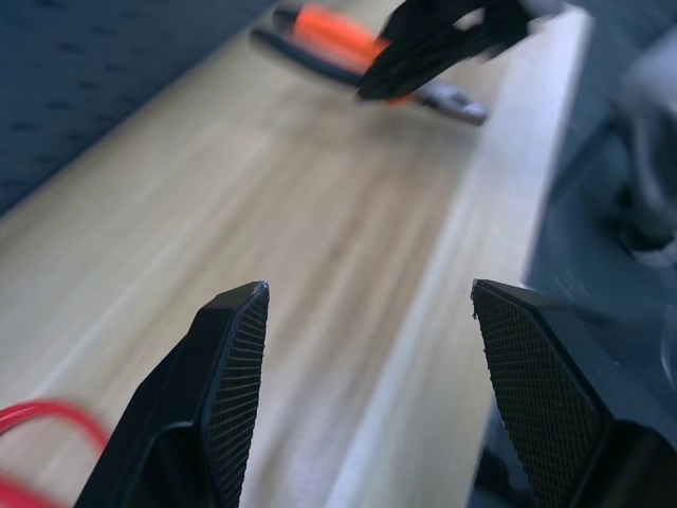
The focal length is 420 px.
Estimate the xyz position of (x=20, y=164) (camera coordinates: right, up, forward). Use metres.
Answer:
(-0.188, 0.054, 0.245)

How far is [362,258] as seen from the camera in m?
0.240

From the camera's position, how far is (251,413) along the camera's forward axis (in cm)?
8.4

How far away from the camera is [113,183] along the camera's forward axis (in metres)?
0.256

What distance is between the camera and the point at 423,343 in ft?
0.701

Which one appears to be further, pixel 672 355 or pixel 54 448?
pixel 672 355

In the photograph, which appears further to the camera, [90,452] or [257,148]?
[257,148]

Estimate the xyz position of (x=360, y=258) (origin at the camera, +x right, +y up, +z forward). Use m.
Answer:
(0.013, -0.002, 0.240)

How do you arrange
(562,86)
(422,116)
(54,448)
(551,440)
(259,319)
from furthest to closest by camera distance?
(562,86), (422,116), (54,448), (259,319), (551,440)

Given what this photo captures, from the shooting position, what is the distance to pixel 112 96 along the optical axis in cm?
28.2

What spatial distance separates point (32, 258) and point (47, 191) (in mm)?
49

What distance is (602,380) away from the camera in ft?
0.203

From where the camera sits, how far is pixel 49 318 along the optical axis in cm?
20.5

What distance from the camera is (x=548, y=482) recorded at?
0.228 feet

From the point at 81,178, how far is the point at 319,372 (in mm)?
191

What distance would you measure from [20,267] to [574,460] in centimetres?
25.9

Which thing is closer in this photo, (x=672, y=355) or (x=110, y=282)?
(x=110, y=282)

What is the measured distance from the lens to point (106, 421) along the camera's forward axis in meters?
0.180

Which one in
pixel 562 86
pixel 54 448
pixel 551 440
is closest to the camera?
pixel 551 440

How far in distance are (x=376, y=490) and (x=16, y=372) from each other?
0.561ft

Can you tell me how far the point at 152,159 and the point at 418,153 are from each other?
0.178 metres

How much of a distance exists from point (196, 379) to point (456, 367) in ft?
0.552

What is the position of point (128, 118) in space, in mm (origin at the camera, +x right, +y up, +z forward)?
(-146, 96, 290)
